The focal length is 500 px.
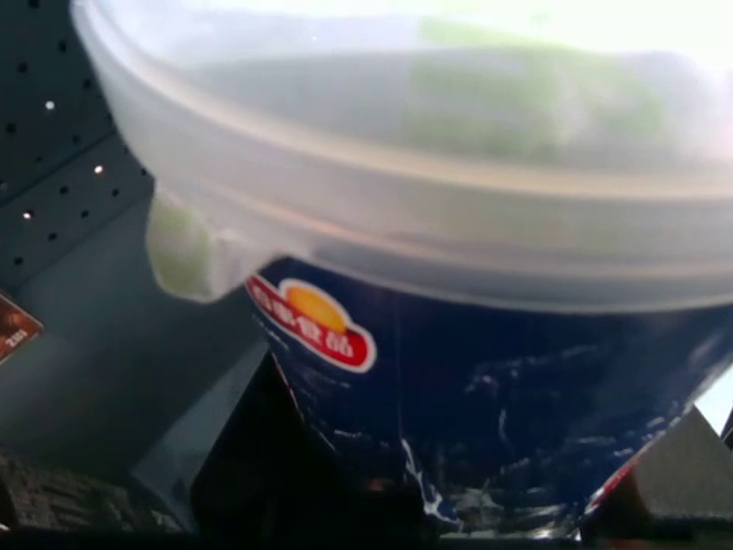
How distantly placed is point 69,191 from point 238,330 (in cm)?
14.7

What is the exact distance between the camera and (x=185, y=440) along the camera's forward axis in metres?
0.280

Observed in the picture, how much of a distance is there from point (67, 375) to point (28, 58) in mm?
179

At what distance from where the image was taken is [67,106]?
1.039ft

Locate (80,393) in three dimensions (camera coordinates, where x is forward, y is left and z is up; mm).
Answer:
(300, 164, -68)

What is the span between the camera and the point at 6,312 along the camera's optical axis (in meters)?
0.303

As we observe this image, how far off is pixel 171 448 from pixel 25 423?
0.086 meters

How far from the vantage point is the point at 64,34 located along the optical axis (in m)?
0.297

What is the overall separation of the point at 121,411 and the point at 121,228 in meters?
0.138

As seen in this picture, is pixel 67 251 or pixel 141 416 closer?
pixel 141 416

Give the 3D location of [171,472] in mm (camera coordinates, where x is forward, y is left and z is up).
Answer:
(271, 102, -105)

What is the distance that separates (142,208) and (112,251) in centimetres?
4.0

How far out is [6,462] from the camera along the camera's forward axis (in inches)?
6.06

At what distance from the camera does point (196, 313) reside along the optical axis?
0.324 meters

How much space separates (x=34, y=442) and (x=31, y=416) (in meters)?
0.016

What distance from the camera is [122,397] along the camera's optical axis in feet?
0.973

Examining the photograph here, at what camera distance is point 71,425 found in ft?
0.950

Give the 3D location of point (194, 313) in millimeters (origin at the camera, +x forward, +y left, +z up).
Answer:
(324, 107, -25)

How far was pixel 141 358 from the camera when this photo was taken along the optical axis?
31.0 cm
